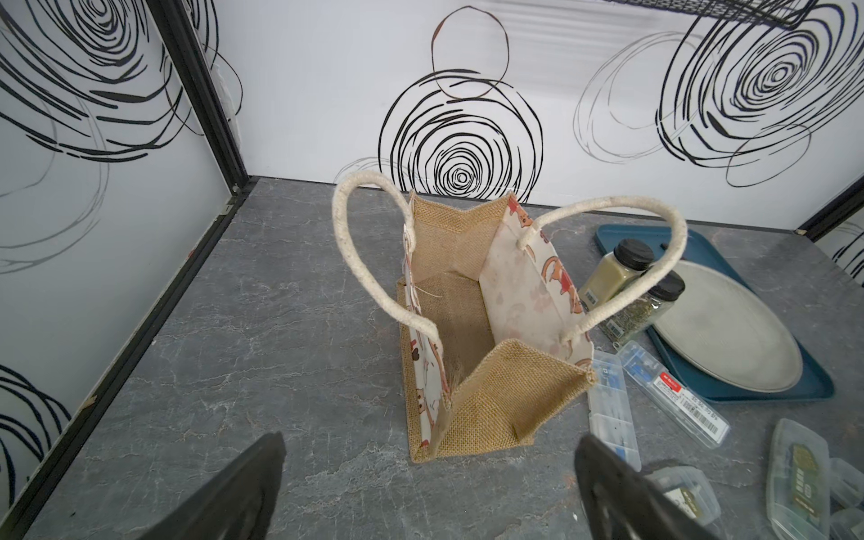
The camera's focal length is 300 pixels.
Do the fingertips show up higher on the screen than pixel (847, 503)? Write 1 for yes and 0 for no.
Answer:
1
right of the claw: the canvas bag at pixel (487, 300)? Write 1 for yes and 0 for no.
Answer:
1
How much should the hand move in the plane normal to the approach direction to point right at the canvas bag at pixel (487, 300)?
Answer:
7.8 centimeters to the right, 12.6 centimeters down
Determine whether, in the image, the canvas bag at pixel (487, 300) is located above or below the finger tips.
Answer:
above
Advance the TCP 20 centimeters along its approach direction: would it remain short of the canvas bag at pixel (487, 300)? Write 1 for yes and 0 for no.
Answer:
1
